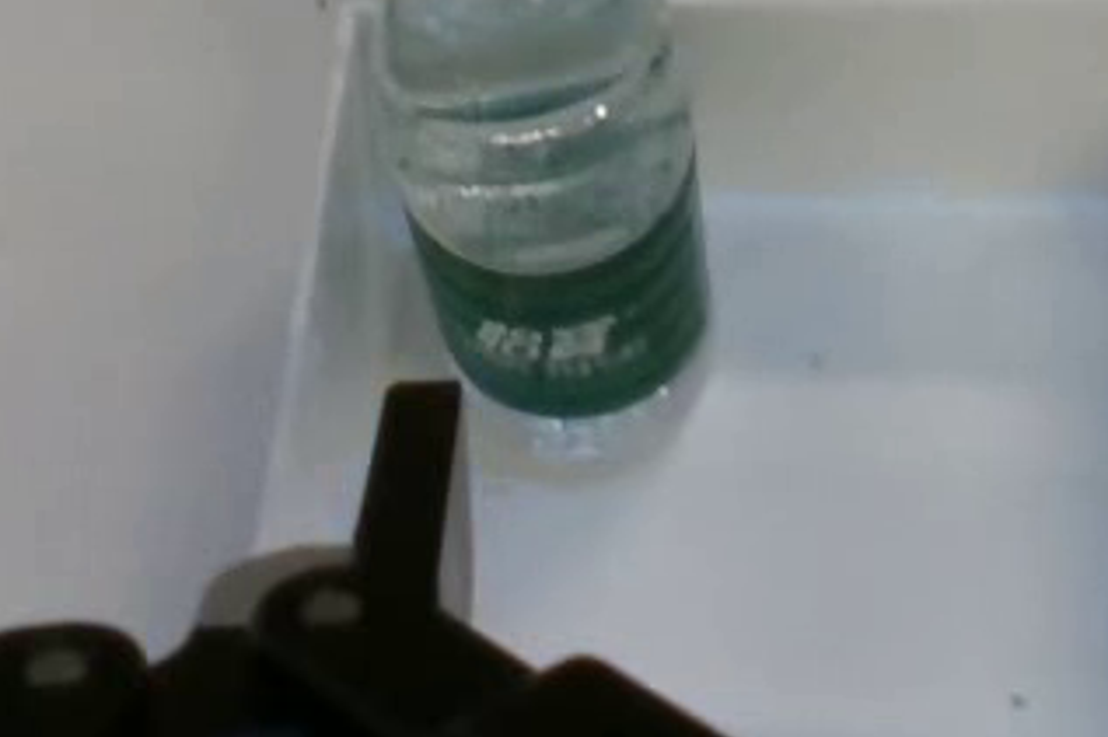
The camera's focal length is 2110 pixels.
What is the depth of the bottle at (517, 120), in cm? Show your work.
Physical size ~ 5.5 cm
Opposite edges: (391, 153), (678, 79)
Size in pixels = sqrt((678 - 391)**2 + (153 - 79)**2) = 296 px
Distance = focal length * physical size / size in pixels = 2110 * 5.5 / 296 = 39.2 cm
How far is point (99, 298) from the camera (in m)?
0.529
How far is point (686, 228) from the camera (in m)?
0.424
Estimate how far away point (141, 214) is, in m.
0.543
